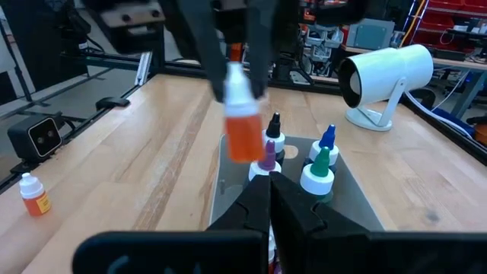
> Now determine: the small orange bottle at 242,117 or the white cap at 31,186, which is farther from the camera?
The white cap.
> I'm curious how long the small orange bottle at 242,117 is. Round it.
5 cm.
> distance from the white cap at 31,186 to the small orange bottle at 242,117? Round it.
25 cm.
